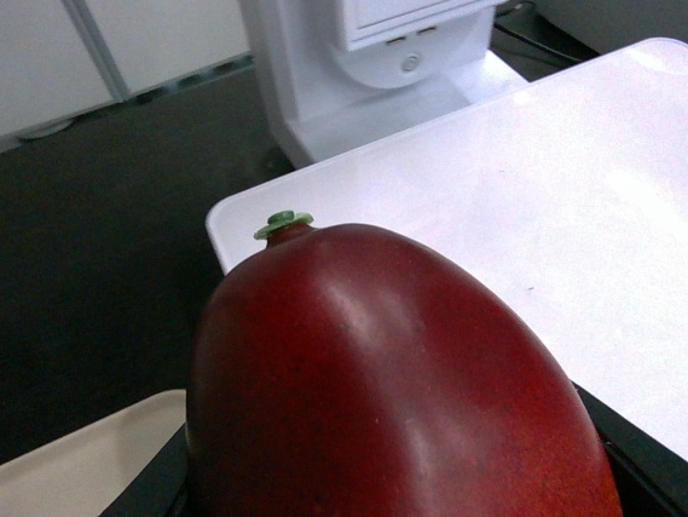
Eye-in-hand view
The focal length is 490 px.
Operator: distance camera the surface at (x=653, y=114)
I need it in cm.
Robot: The surface at (x=653, y=114) sits about 30.5 cm away.
Operator: Let me know the depth of the surface at (x=566, y=75). I need it in cm.
Robot: Roughly 33.8 cm.
Operator: What's the spatial distance between the surface at (x=143, y=412) and the surface at (x=653, y=114) in cm?
Robot: It comes to 36.8 cm.
